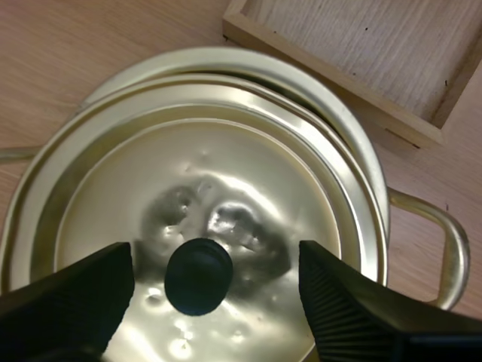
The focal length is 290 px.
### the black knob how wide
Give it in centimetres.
2.7

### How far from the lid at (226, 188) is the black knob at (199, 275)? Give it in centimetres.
4.1

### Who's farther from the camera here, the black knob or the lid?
lid

